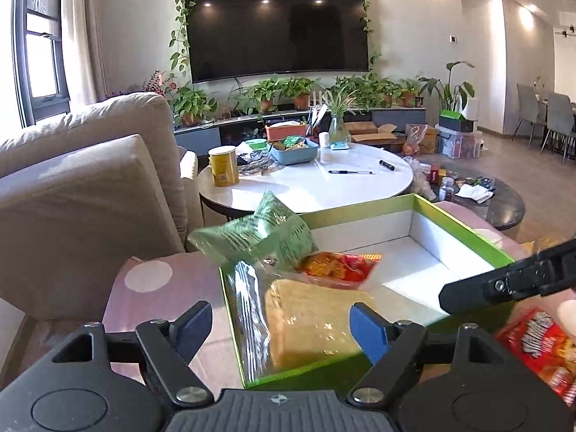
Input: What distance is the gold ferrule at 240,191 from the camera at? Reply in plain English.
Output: No gold ferrule in view, so I can't say.
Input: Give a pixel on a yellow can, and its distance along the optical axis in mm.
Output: 223,165, 919 millimeters
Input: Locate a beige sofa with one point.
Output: 62,193
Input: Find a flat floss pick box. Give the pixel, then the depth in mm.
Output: There isn't a flat floss pick box in this view.
